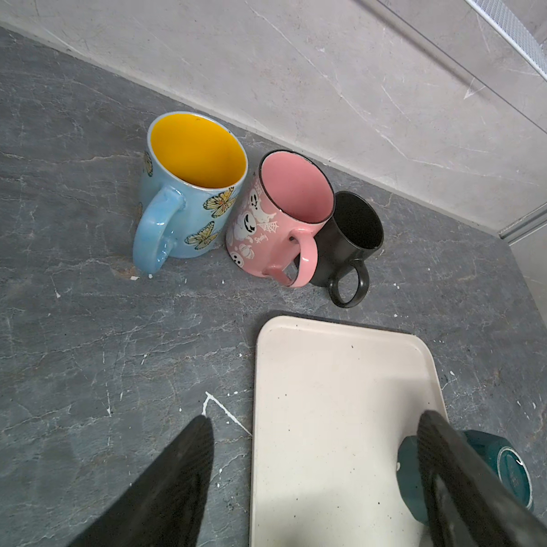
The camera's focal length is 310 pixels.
Would a robot that believes the pink mug at <282, 240> is further right than the handle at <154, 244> in this view be mistaken?
no
Where would you grab the handle, its right or left side, to pull it in toward the middle of the image?
right
If you walked around to the far side and faced the camera, would the pink mug at <282, 240> be on your left or right relative to the blue mug at <176, 187>?
left
In a left-to-right scan of the image, is the black mug at <358, 230> met before or after the midpoint?
after
